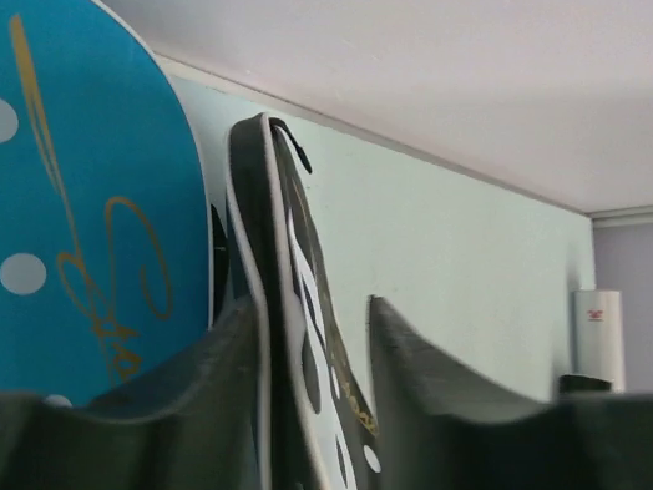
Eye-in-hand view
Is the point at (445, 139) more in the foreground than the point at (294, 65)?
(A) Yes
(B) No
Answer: (B) No
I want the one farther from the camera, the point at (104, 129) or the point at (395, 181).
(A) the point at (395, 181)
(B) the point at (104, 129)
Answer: (A) the point at (395, 181)
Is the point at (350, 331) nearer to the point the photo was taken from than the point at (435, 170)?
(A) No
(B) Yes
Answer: (B) Yes
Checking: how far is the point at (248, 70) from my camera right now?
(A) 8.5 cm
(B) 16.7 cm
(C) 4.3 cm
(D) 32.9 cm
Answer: (D) 32.9 cm
